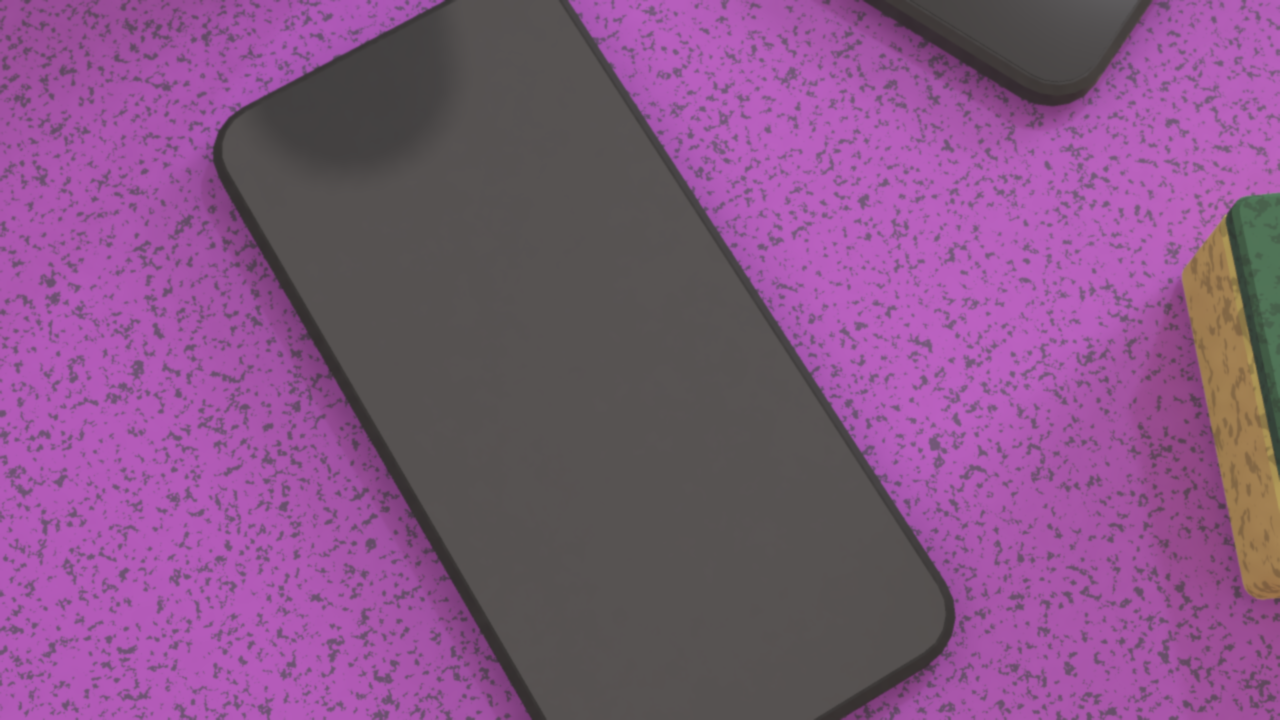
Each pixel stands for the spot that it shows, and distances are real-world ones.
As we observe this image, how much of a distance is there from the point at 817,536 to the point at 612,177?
0.249 ft

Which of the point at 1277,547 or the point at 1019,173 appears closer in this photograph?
the point at 1277,547

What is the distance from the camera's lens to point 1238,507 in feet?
1.188

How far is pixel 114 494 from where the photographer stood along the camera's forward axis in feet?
1.210

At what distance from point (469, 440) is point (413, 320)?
2.5 centimetres

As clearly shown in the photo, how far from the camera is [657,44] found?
0.396 m

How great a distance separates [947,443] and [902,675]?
0.147ft

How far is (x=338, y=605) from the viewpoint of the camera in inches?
14.31

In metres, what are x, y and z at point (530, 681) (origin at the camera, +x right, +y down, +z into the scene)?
(-0.019, 0.055, 0.352)

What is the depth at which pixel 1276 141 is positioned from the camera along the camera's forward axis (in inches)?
15.40

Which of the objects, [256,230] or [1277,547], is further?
[256,230]

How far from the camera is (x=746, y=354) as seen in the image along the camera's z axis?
1.211 ft

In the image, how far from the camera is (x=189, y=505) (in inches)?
14.50

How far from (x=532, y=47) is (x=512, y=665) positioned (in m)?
0.115

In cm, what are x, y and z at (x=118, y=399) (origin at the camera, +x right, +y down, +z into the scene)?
(-9.4, 0.7, 37.4)

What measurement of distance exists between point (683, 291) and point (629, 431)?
0.091 feet

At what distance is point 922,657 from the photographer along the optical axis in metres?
0.354

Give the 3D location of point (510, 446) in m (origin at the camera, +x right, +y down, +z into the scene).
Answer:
(-0.023, 0.015, 0.364)

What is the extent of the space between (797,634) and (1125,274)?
0.306 feet

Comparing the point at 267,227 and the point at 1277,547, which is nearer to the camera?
the point at 1277,547

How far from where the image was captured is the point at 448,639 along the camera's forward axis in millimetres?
362
